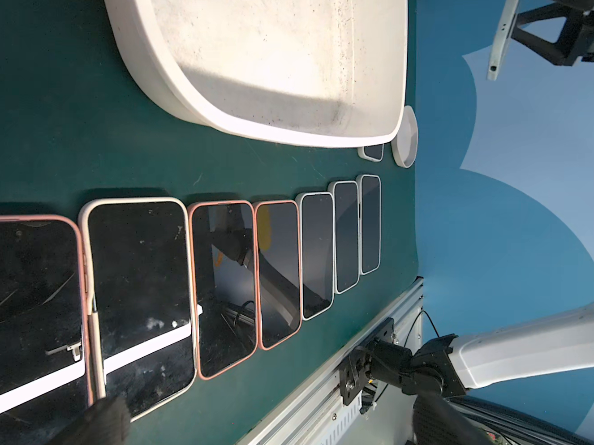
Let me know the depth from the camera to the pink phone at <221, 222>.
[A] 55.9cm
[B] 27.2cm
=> [B]
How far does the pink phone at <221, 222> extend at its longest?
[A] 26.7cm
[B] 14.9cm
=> [B]
